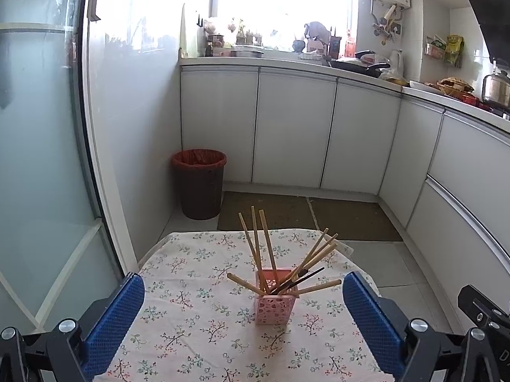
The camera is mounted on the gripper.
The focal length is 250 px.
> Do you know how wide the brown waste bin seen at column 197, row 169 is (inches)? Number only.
8.9
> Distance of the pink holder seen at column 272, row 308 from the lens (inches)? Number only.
17.0
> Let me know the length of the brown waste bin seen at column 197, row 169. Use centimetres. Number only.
36.9
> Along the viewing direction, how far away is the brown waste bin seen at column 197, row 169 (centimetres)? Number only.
105.1
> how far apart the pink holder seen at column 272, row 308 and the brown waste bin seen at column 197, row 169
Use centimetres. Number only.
76.1
